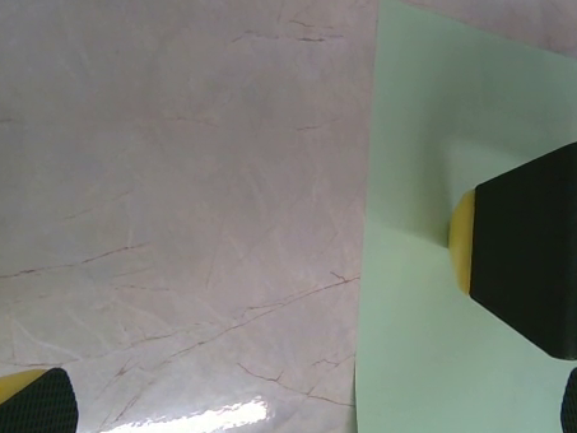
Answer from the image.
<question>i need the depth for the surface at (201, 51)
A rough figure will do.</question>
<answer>It's 14 cm away.</answer>
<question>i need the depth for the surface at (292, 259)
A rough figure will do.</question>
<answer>It's 16 cm away.</answer>
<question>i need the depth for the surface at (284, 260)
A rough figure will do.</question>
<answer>It's 16 cm away.</answer>
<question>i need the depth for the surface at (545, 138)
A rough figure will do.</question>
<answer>It's 23 cm away.</answer>
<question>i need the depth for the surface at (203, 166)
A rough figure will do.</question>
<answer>It's 14 cm away.</answer>
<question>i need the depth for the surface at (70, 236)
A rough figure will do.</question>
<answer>It's 12 cm away.</answer>
